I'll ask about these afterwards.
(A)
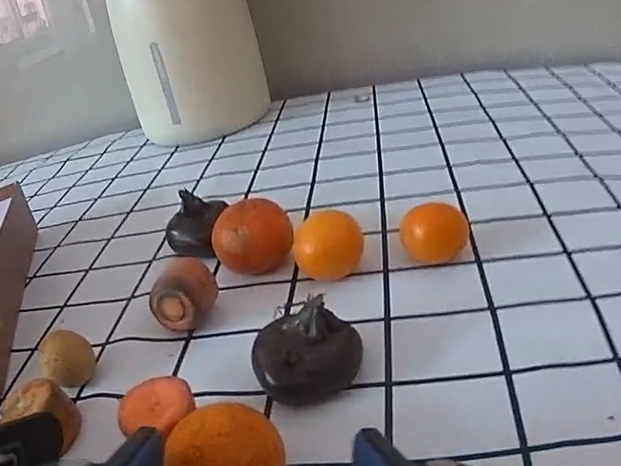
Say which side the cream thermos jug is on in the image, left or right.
left
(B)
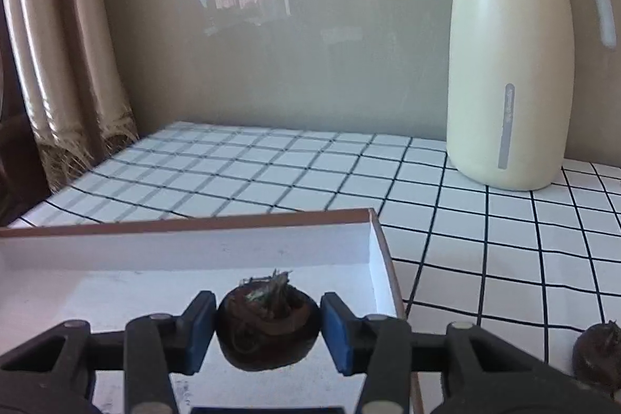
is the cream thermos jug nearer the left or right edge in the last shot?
right
